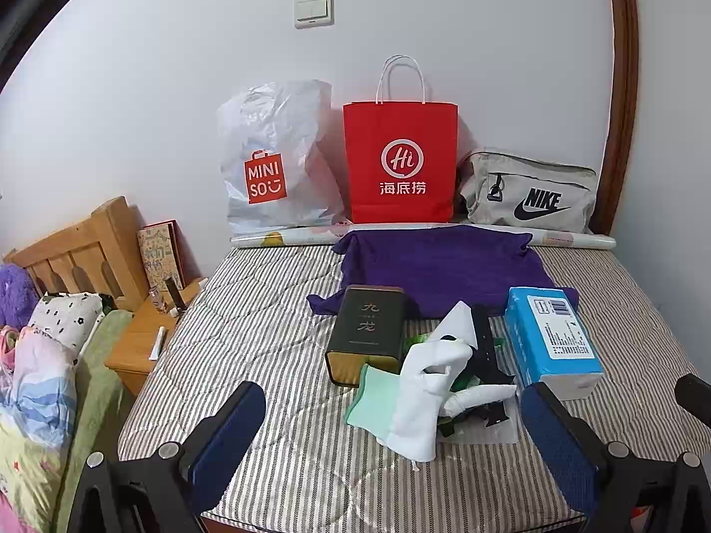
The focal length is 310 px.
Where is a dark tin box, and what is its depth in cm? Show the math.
Position in the image: (366, 334)
Endpoints: (330, 334), (403, 339)
Apparent span = sqrt((403 - 330)^2 + (339 - 334)^2) = 73 px
Physical span ≈ 8.0 cm
Distance = focal length * physical span / apparent span = 310 * 8.0 / 73 = 34.0 cm
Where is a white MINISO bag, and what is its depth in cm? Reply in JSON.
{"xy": [272, 160], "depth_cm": 51.0}
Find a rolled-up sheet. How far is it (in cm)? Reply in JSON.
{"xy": [573, 239], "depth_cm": 60.6}
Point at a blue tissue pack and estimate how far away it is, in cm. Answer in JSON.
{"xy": [551, 334], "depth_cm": 33.1}
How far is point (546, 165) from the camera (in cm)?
59.1
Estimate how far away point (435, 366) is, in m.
0.26
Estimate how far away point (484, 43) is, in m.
0.50
